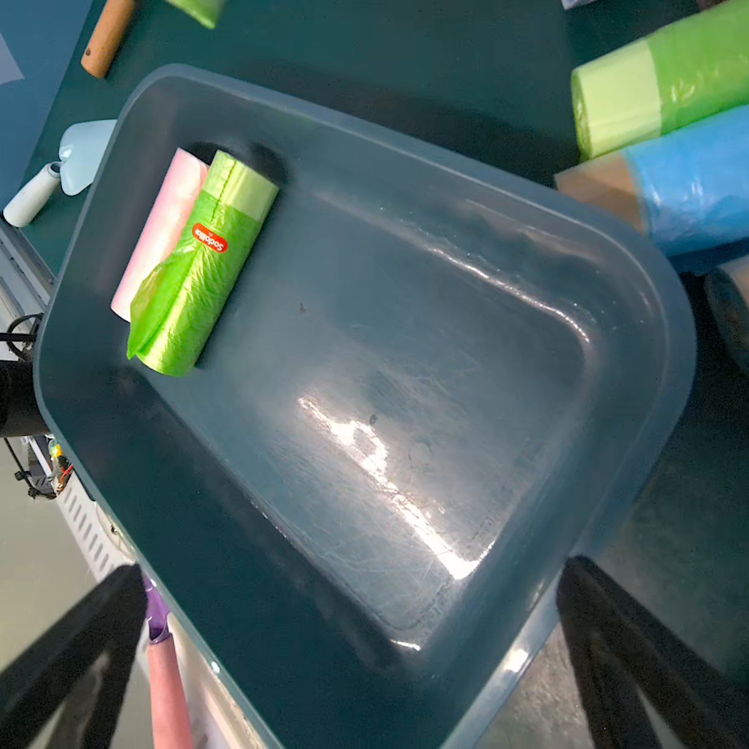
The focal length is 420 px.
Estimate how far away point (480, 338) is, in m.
0.228
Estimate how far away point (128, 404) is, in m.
0.344
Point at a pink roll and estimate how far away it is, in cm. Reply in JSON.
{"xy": [186, 173], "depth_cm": 30.1}
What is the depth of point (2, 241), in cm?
52.6
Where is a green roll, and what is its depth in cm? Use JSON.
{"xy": [181, 294], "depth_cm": 28.4}
